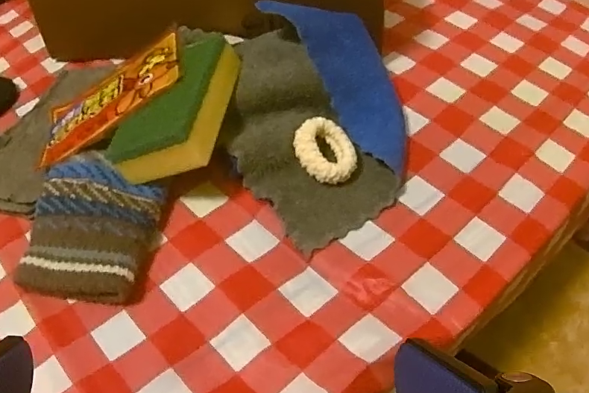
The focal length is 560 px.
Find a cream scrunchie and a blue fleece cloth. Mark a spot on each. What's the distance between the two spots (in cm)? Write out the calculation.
Cream scrunchie: at (332, 172), depth ≈ 37.4 cm
Blue fleece cloth: at (336, 41), depth ≈ 40.3 cm
Difference across the image ≈ 10.3 cm
Depth difference = 40.3 - 37.4 = 2.9 cm
Total distance = √(difference across the image² + depth difference²) = √(10.3² + 2.9²) = 10.7 cm
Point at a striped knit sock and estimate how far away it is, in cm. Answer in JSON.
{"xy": [96, 222], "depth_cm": 37.1}
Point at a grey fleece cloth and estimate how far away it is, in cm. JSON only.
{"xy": [279, 91], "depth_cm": 40.4}
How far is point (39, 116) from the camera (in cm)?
49.5
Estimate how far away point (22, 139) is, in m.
0.473
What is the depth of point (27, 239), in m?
0.404
